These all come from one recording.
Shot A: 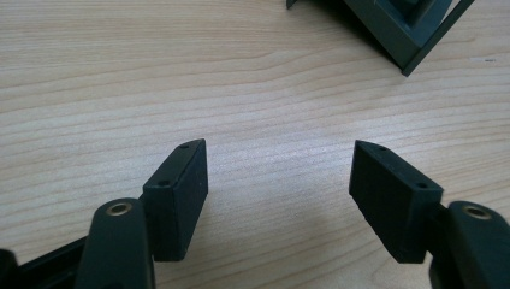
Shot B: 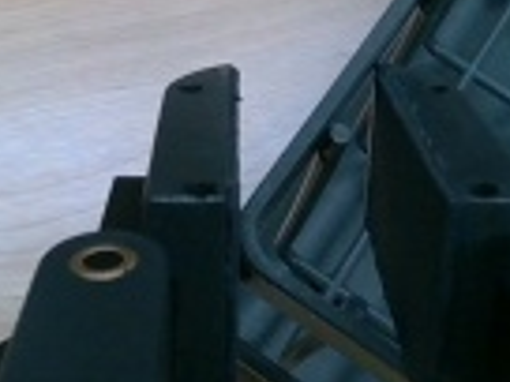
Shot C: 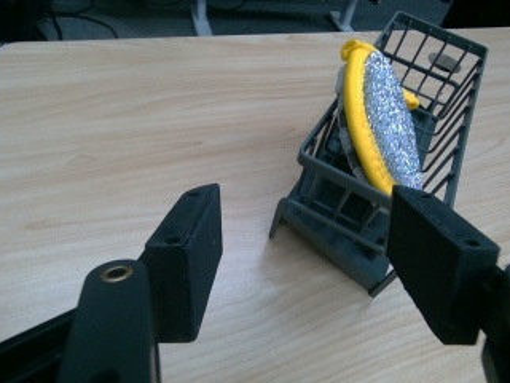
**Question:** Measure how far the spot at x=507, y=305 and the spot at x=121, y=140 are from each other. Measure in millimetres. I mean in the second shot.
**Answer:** ~138 millimeters.

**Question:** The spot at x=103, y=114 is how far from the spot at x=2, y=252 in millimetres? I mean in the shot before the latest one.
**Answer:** ~41 millimeters.

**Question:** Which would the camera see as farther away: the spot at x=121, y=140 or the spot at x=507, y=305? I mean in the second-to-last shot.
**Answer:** The spot at x=121, y=140.

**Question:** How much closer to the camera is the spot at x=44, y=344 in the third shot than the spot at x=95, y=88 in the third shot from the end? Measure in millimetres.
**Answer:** 71 millimeters.

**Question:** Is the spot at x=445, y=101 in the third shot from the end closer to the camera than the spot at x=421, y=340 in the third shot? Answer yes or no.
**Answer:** Yes.

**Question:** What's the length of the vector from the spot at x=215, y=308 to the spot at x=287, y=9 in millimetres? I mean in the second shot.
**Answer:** ~152 millimeters.

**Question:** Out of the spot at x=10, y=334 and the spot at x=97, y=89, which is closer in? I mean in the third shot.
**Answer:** The spot at x=10, y=334.

